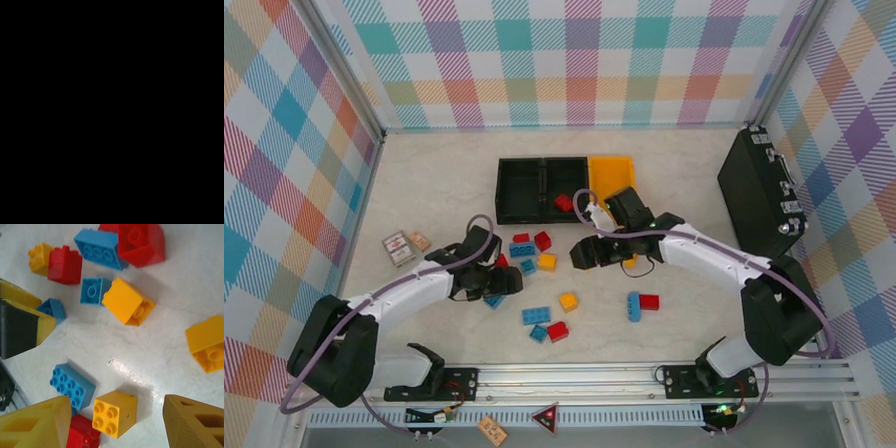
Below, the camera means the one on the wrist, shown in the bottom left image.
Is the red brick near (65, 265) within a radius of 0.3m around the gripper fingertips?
yes
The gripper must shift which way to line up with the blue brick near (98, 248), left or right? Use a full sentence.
To reach the blue brick near (98, 248), the hand has to go left.
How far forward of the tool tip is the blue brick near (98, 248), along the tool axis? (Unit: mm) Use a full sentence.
Along where the gripper points, the separation between its tips and the blue brick near (98, 248) is 157mm.
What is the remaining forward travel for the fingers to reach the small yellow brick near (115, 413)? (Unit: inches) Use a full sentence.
The approach depth from the fingertips to the small yellow brick near (115, 413) is about 2.3in.
